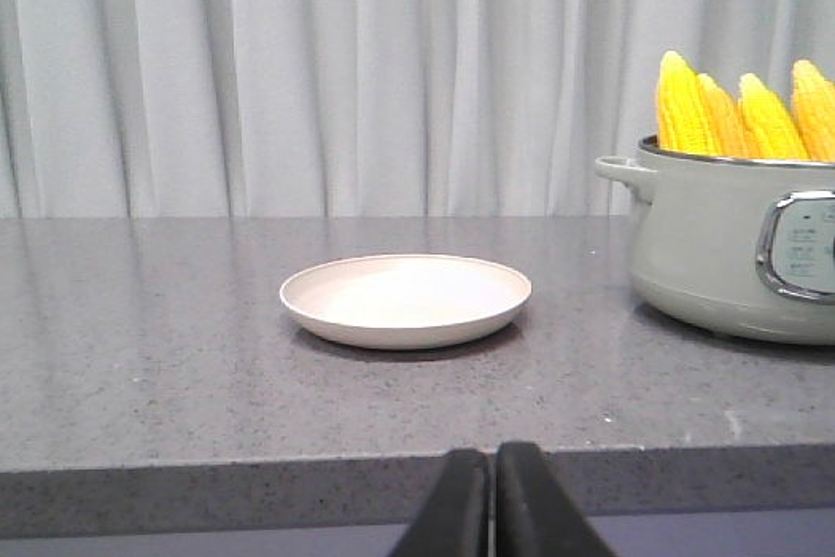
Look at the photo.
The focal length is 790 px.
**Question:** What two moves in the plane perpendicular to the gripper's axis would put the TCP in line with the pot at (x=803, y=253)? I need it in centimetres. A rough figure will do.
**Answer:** Move 21 centimetres right and 9 centimetres down.

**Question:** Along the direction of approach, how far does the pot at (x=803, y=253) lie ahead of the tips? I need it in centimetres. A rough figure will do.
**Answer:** Around 38 centimetres forward.

